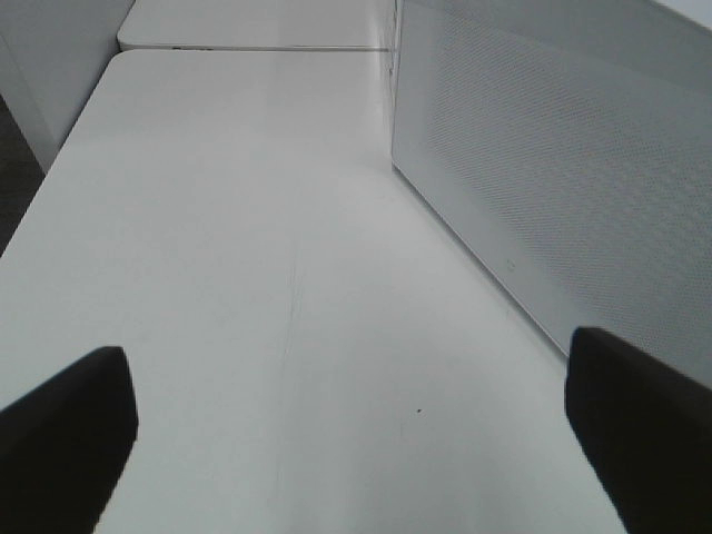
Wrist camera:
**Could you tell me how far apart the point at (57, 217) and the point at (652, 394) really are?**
52.6 centimeters

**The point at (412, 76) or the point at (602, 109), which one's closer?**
the point at (602, 109)

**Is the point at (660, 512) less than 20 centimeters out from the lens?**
yes

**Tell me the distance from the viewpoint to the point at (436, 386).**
39.4 centimeters

